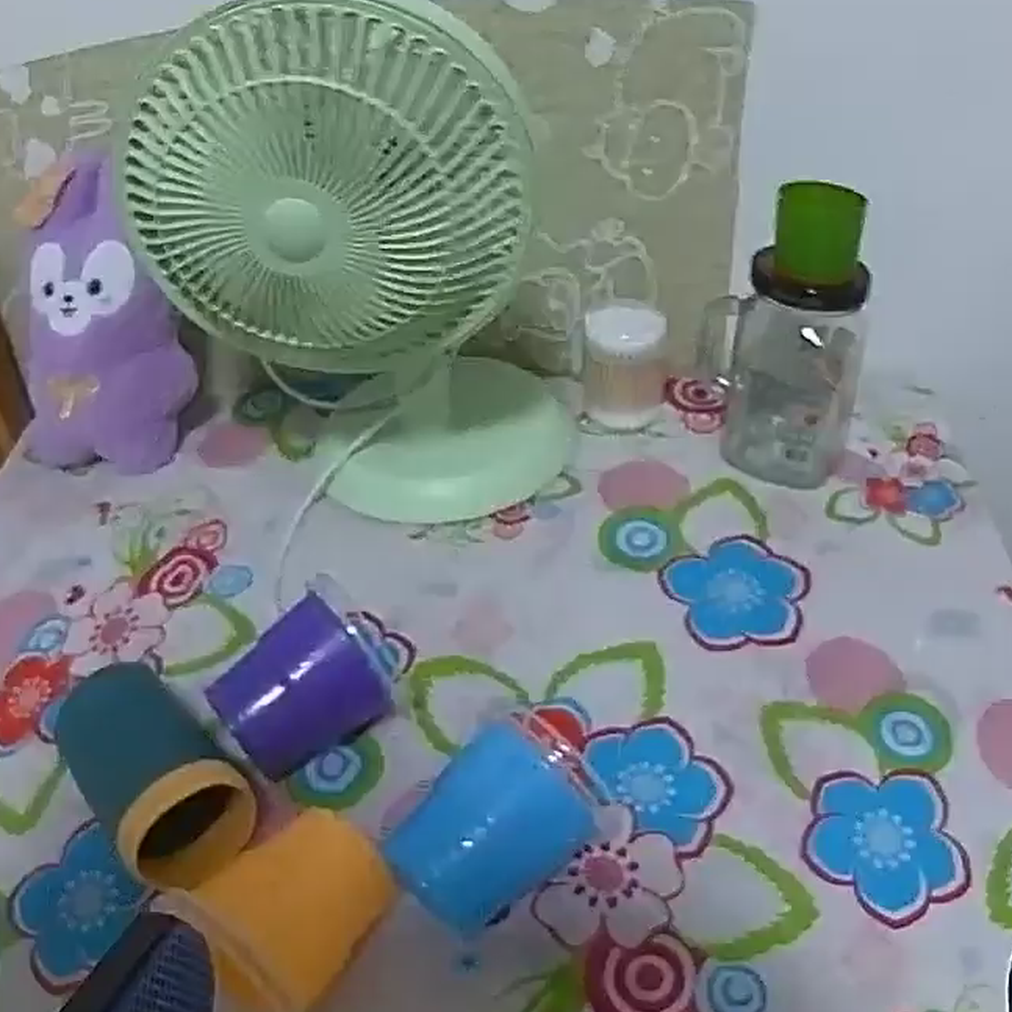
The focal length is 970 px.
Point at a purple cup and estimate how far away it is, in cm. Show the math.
Pixel: (307, 690)
Endpoints: (261, 636), (345, 741)
Size in the image = √((345 - 261)² + (741 - 636)²) = 134 px
Actual size ≈ 6.3 cm
Depth = focal length · actual size / size in the image = 970 · 6.3 / 134 = 45.6 cm
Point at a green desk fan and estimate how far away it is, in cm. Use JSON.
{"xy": [324, 154], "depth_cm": 37.5}
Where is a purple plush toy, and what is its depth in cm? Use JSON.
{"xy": [108, 373], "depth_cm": 57.0}
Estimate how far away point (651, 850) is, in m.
0.43
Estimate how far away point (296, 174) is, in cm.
38.1
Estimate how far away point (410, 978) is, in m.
0.38
